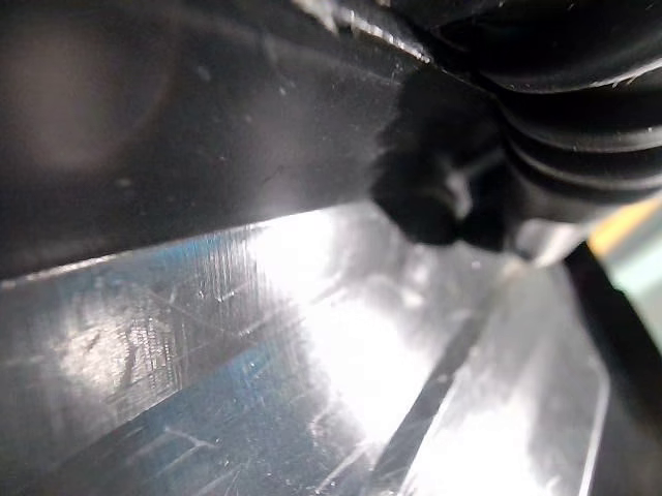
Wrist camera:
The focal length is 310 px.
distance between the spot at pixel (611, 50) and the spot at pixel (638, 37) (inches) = 0.2
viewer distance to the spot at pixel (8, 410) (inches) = 2.5
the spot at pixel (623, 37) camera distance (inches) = 2.5
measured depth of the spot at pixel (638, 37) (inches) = 2.5
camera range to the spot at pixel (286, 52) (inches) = 2.4
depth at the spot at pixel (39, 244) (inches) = 2.9
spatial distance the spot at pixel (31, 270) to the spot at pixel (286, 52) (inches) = 3.1
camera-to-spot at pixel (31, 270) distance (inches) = 2.9
